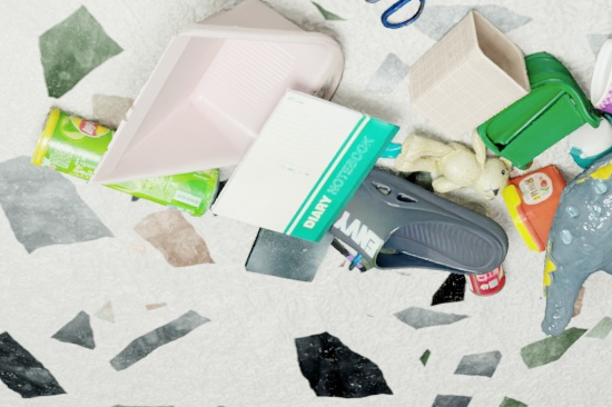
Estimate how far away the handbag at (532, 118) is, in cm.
121.3
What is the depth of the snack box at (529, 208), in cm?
129.1
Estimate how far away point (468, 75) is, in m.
1.12
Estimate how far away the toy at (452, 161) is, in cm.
125.7
